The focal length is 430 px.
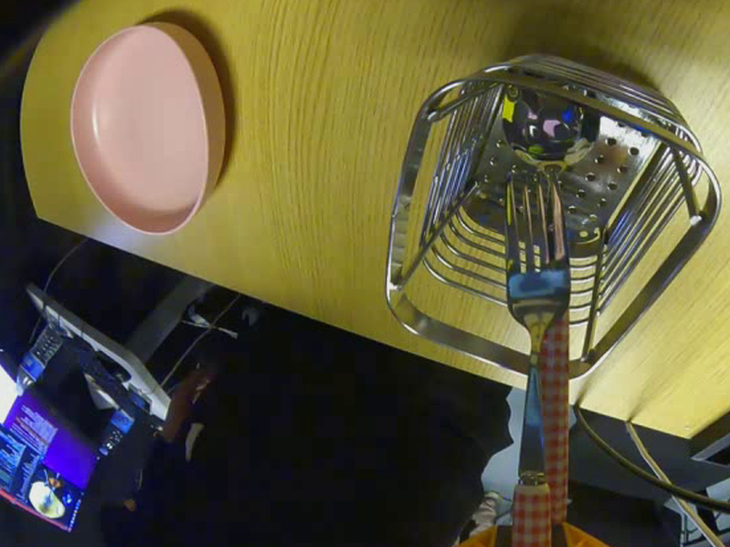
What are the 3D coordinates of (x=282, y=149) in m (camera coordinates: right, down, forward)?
(-0.057, -0.089, 0.261)

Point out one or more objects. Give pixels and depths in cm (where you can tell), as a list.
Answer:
- pink plate (142, 127)
- fork (538, 262): 14.1 cm
- lit laptop (23, 447)
- wire cutlery holder (623, 176)

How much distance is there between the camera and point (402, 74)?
0.195 m

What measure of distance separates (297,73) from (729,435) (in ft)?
1.295

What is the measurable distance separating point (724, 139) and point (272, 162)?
248mm

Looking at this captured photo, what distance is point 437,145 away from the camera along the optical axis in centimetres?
21.7

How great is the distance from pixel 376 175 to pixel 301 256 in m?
0.105

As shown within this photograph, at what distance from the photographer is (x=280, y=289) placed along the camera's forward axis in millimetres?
365

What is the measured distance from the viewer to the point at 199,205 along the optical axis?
294 millimetres

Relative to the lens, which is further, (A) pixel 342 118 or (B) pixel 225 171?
(B) pixel 225 171

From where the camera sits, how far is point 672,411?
24.0 cm

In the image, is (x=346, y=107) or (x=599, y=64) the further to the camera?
(x=346, y=107)

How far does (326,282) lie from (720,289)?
0.860 ft

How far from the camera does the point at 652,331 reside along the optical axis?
0.211 m

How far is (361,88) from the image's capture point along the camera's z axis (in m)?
0.210

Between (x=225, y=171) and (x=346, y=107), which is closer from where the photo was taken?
(x=346, y=107)

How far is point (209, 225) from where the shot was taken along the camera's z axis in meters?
0.351

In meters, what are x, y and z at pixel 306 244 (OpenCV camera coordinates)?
(-0.043, -0.024, 0.310)
